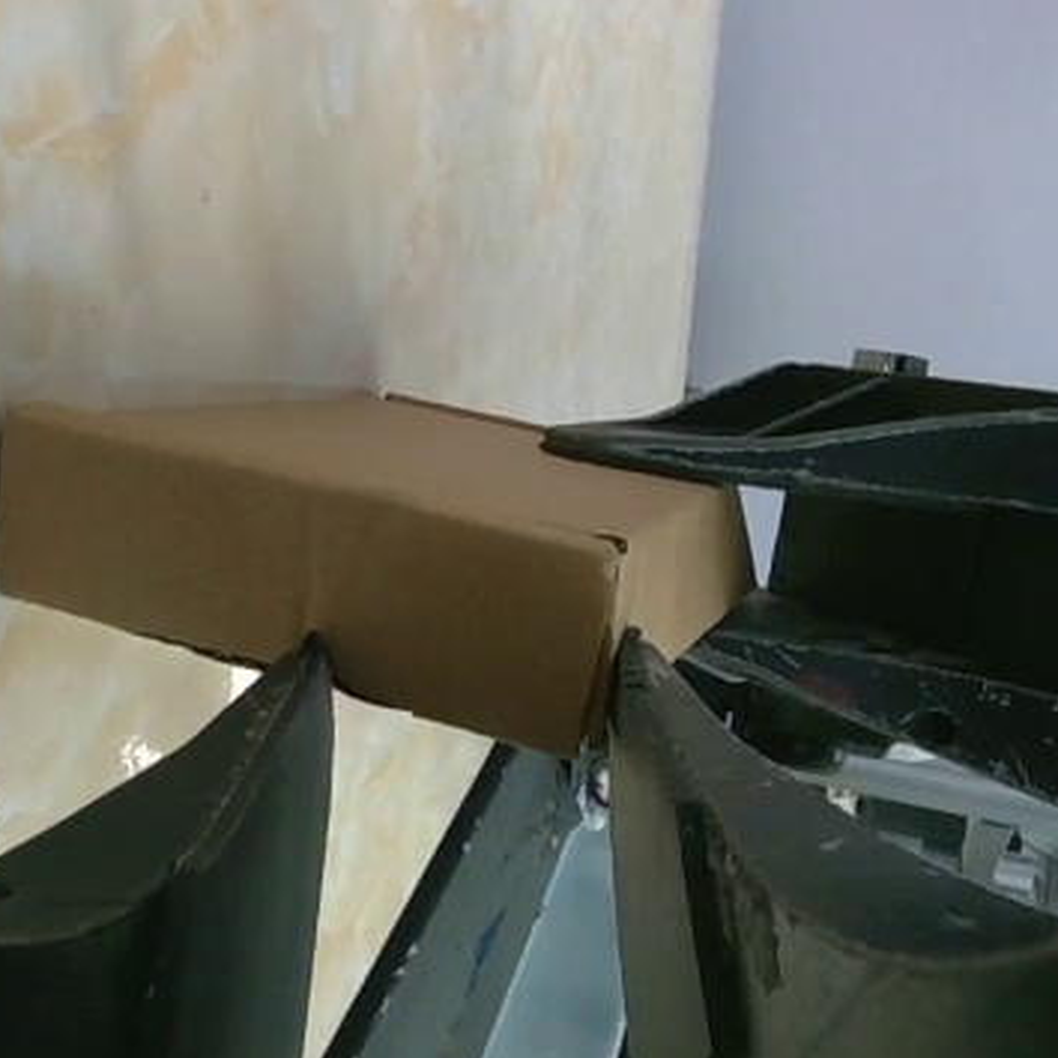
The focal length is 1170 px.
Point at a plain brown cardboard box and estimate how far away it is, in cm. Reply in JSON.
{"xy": [473, 572], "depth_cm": 13.9}
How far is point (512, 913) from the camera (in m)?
0.493
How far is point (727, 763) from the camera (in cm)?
10.2
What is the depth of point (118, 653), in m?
0.188
